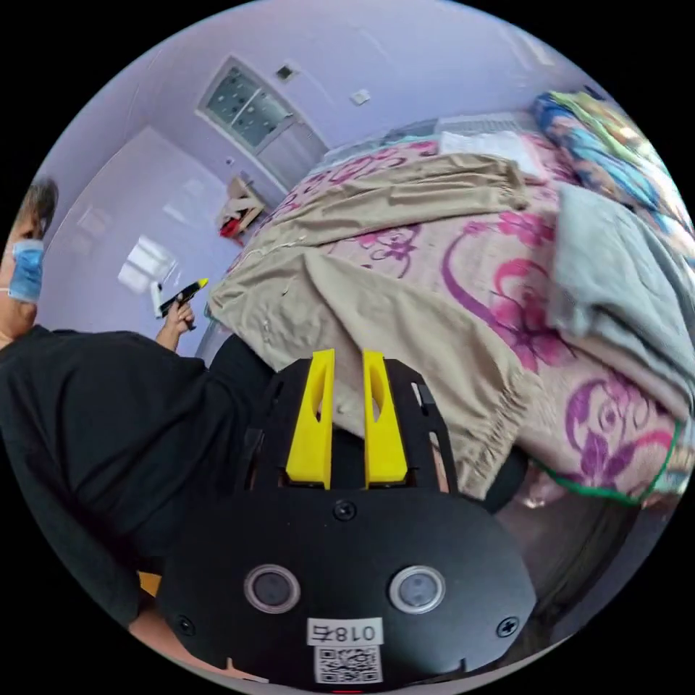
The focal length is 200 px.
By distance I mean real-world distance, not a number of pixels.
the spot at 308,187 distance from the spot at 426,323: 116 cm.
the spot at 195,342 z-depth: 235 cm.
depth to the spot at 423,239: 36 cm.
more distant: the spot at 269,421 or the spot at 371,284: The spot at 371,284.
